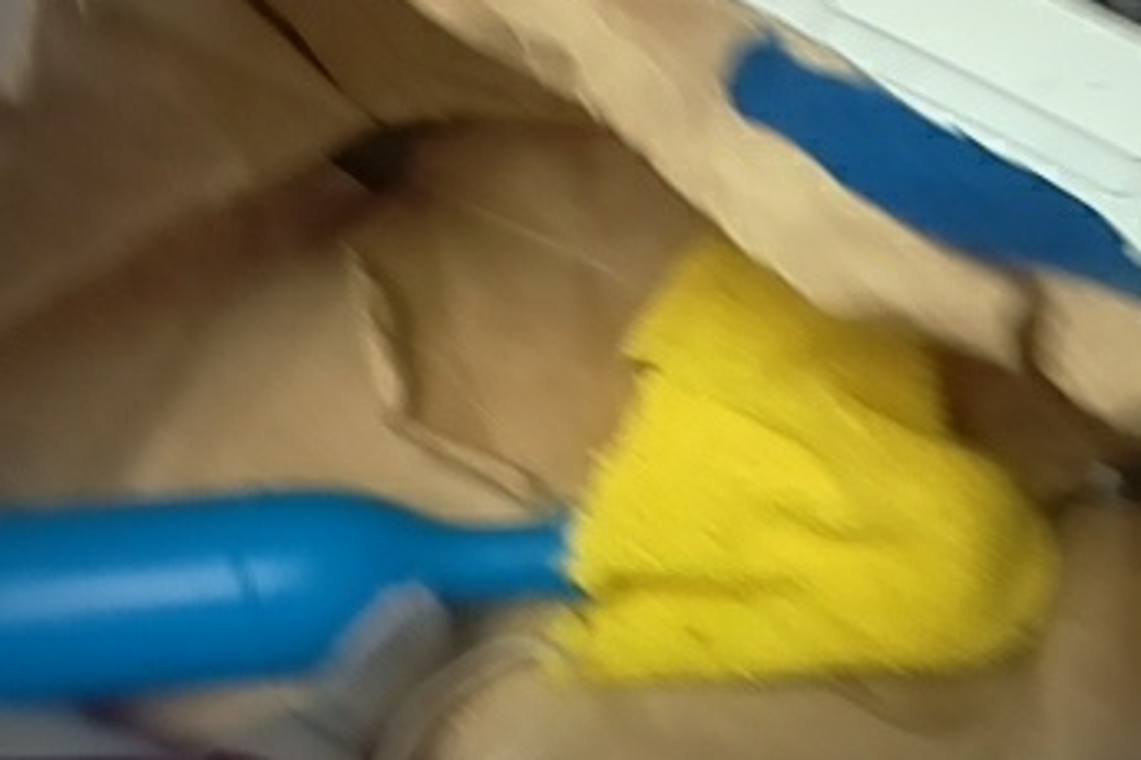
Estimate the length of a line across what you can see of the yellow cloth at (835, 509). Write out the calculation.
Real span ~ 8.2 cm
Opposite edges: (612, 446), (1058, 573)
Span in the image = sqrt((1058 - 612)**2 + (573 - 446)**2) = 464 px
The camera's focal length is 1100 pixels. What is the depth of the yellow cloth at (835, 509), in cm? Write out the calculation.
Depth = focal length * real span / span in the image = 1100 * 8.2 / 464 = 19.4 cm
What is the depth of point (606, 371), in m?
0.214
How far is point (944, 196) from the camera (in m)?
0.119
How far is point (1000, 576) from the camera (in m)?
0.181
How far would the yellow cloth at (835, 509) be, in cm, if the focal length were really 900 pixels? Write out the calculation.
Depth = focal length * real span / span in the image = 900 * 8.2 / 464 = 15.9 cm
